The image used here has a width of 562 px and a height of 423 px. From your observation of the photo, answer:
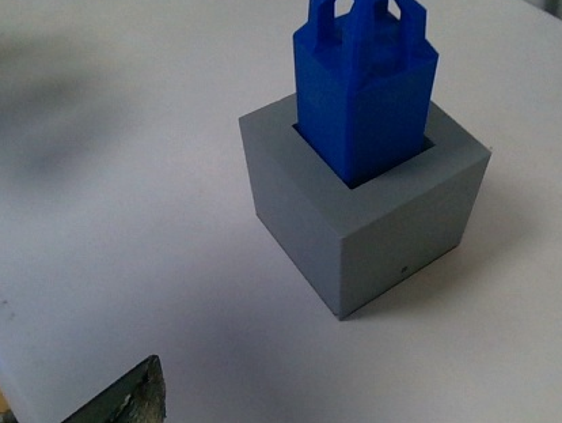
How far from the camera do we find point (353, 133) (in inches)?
9.03

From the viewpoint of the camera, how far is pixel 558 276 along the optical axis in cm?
30.5

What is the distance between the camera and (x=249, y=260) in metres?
0.328

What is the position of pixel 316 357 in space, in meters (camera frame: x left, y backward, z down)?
(-0.019, -0.286, 0.078)

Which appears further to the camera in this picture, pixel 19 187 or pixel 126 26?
pixel 126 26

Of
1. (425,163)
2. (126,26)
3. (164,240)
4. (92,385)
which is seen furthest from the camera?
(126,26)

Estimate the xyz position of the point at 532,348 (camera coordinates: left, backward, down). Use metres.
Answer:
(-0.137, -0.278, 0.075)

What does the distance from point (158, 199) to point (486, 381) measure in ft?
0.757

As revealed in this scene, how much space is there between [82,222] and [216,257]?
92 mm

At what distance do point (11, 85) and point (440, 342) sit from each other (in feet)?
1.244

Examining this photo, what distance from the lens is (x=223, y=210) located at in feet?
1.162

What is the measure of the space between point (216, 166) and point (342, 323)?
14.6 cm

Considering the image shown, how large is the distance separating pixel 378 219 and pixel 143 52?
0.305 meters

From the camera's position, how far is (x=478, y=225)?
334 mm

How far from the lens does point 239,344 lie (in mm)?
294

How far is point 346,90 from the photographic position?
0.213 m

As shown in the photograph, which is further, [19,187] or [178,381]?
[19,187]

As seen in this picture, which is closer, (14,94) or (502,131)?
(502,131)

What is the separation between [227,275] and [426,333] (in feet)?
0.395

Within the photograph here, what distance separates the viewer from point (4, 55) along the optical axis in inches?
18.78

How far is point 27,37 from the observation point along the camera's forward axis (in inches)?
19.34

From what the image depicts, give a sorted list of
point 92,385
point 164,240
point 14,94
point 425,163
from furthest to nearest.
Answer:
point 14,94 > point 164,240 > point 92,385 > point 425,163

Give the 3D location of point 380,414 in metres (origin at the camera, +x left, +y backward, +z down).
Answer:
(-0.050, -0.263, 0.102)
